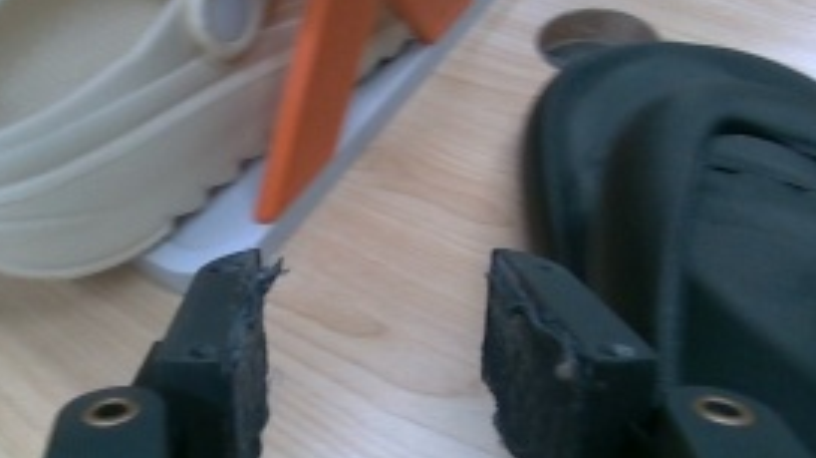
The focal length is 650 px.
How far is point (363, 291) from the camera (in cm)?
20.7
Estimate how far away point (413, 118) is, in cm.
25.2
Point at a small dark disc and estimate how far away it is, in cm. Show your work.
Pixel: (590, 31)
Edge pixels: (536, 47), (640, 18)
Size in the image = sqrt((640 - 536)^2 + (47 - 18)^2) = 108 px
Physical size: about 4.8 cm
Depth = focal length * physical size / size in the image = 650 * 4.8 / 108 = 28.9 cm
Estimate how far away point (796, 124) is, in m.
0.200
